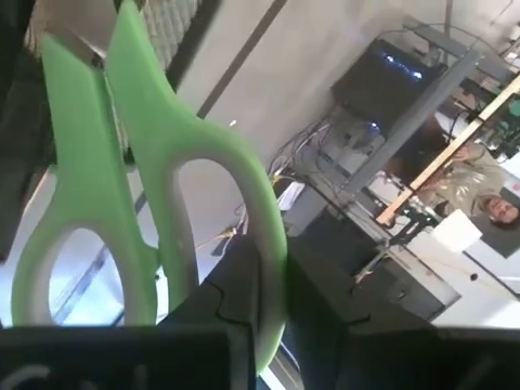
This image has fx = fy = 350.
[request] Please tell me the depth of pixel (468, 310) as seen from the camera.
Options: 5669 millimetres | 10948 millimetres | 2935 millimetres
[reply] 2935 millimetres
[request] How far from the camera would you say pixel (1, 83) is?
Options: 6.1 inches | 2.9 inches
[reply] 6.1 inches
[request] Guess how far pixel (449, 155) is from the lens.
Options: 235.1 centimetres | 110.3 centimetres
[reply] 235.1 centimetres
